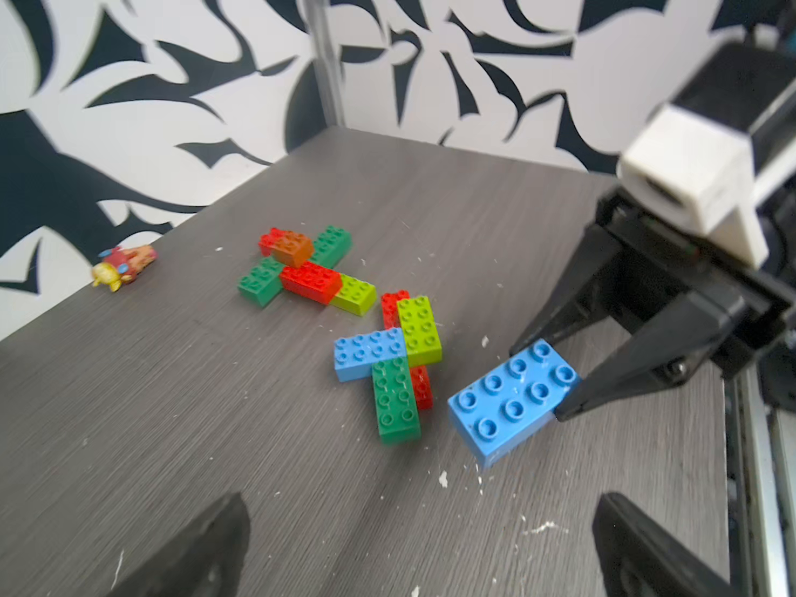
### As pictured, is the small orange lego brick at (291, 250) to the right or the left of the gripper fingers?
Left

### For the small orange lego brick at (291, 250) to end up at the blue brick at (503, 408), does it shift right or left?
Right

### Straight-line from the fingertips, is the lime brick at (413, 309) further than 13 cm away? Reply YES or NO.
YES

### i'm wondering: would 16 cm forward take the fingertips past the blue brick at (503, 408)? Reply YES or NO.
YES

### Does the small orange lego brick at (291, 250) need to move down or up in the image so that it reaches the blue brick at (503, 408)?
Down

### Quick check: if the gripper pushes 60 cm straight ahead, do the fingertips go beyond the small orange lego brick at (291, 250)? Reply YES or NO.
YES

